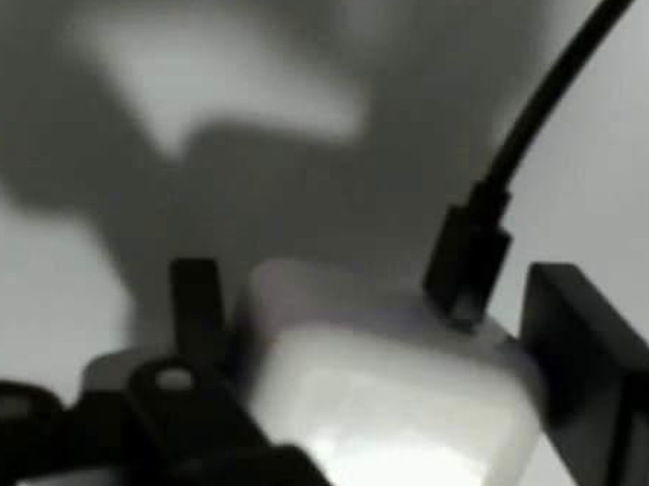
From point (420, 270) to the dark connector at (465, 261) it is 3.0 cm.
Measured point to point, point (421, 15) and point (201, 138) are 4.1 cm apart.
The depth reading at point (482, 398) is 15.5 cm.
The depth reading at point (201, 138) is 17.3 cm.
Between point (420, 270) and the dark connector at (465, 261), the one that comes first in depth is the dark connector at (465, 261).
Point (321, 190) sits 18.2 cm from the camera.
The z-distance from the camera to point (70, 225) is 17.2 cm.
